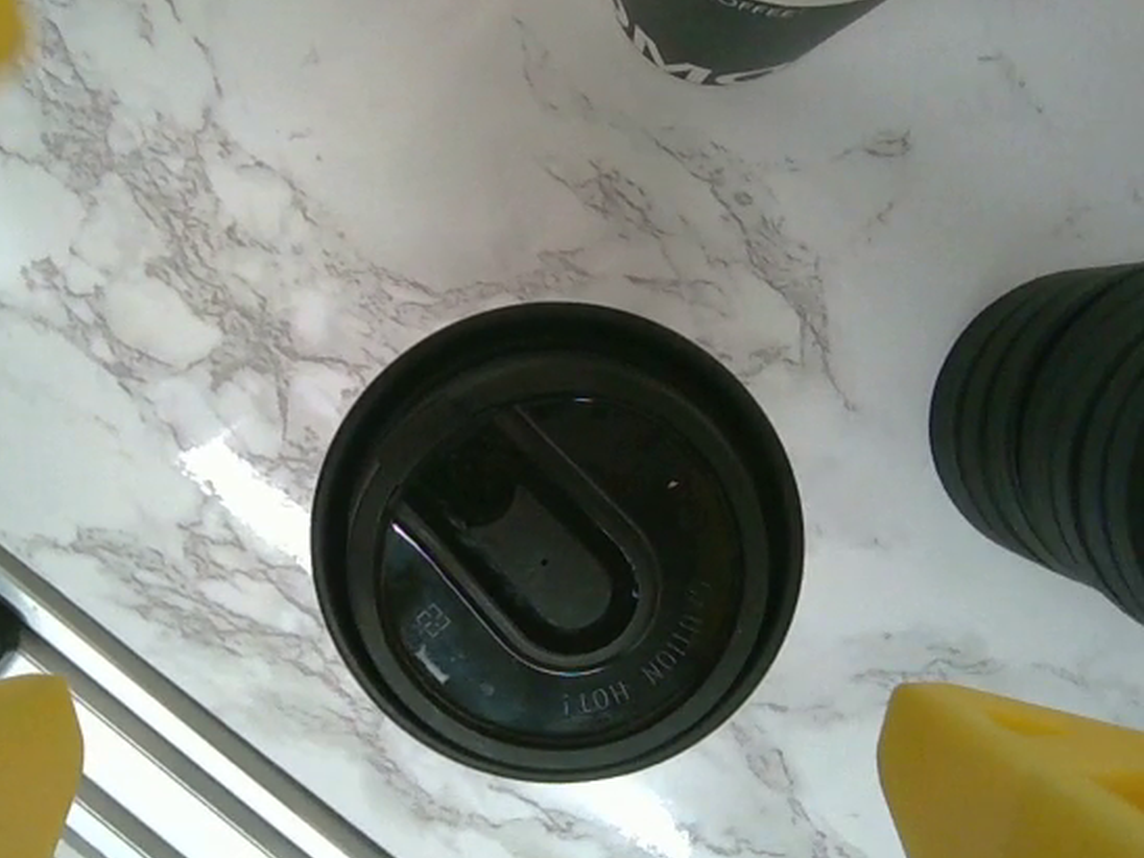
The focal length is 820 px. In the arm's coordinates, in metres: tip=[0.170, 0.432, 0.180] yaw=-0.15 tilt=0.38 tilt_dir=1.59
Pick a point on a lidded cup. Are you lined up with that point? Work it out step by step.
Lidded cup: pixel (556, 539)
Where the gripper would land: (499, 607)
Offset right in the picture ≈ 0.009 m
Offset up in the picture ≈ 0.012 m
Picture right, in the arm's axes = (cos(yaw), sin(yaw)) = (cos(-0.15), sin(-0.15)) = (0.989, -0.149)
Picture up, in the arm's axes = (-sin(yaw), cos(yaw)) = (0.149, 0.989)
Move = offset right × picture right + offset up × picture up = 0.009 × (0.989, -0.149) + 0.012 × (0.149, 0.989) = (0.011, 0.011) m
Target = tip + move = (0.170, 0.432) + (0.011, 0.011) = (0.181, 0.443) m
Distance to move = √(0.011² + 0.011²) = 0.016 m
Lined up (within 0.02 m)? 0.016 < 0.02, so yes
